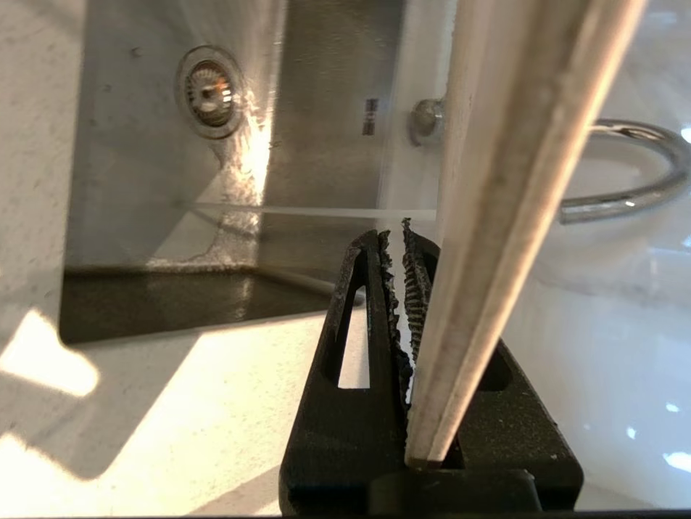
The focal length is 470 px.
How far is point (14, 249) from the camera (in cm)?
26.2
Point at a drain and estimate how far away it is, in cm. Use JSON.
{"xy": [208, 84], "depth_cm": 59.0}
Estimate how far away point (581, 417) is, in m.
0.62
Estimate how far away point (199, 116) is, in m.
0.58
